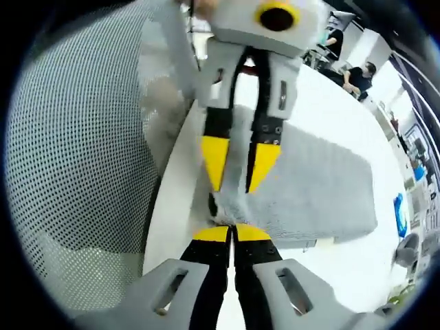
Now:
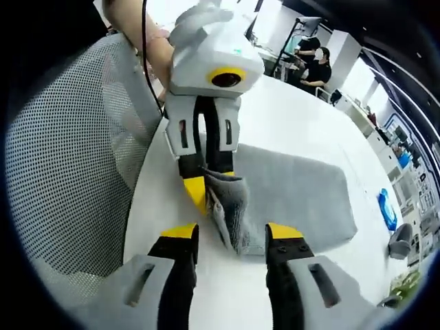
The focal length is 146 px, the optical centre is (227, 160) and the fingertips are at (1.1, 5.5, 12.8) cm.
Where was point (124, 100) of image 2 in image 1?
[163, 63]
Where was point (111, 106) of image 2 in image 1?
[149, 67]
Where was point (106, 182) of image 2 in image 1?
[132, 154]
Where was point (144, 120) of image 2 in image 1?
[181, 90]
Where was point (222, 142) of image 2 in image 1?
[273, 106]
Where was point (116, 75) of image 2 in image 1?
[157, 35]
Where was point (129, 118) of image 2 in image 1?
[166, 85]
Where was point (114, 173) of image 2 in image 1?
[141, 145]
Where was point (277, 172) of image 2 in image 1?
[315, 154]
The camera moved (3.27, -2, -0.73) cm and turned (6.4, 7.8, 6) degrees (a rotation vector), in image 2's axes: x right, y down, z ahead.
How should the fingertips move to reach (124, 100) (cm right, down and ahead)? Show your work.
In image 1: (163, 63)
Lens distortion: too large to triangulate
Depth: about 17.1 cm
Right of the camera: about -16.2 cm
Down from the camera: about -9.5 cm
From the fingertips = (right, down, depth) - fingertips = (-16.2, -9.5, 17.1) - (1.1, 5.5, 12.8) = (-17.3, -15.0, 4.3) cm
Between the fingers? no
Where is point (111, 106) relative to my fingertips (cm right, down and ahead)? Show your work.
In image 1: (149, 67)
Lens distortion: too large to triangulate
Depth: about 14.9 cm
Right of the camera: about -16.7 cm
Down from the camera: about -7.9 cm
From the fingertips = (right, down, depth) - fingertips = (-16.7, -7.9, 14.9) - (1.1, 5.5, 12.8) = (-17.8, -13.4, 2.1) cm
Between the fingers? no
